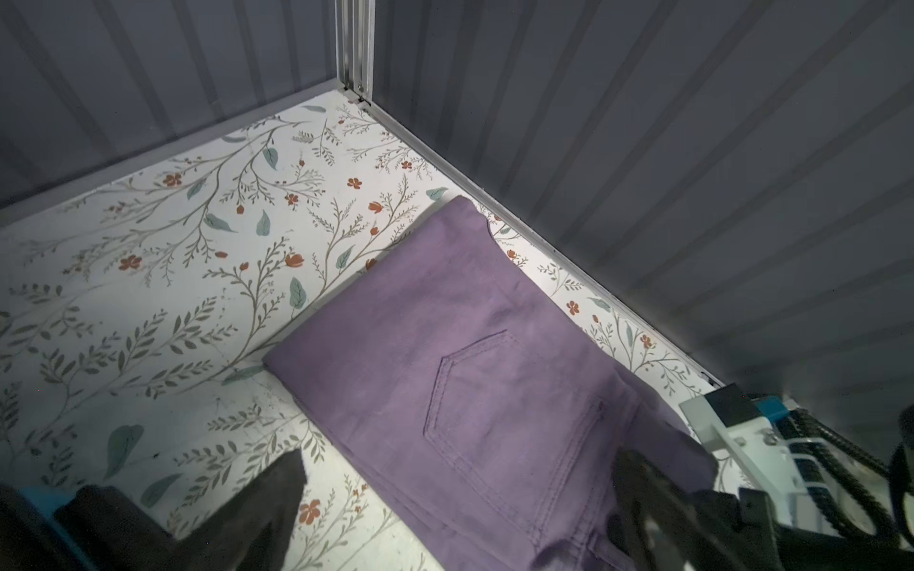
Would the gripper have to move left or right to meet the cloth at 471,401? To reach the cloth at 471,401, the hand has to go right.
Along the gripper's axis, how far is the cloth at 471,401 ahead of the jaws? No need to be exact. The cloth at 471,401 lies ahead of the gripper tips, along the gripper axis, by 6 inches.
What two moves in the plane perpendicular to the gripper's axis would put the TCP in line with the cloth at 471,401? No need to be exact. To center the cloth at 471,401 on the tool axis, the gripper moves 1 inch to the right and 5 inches down.
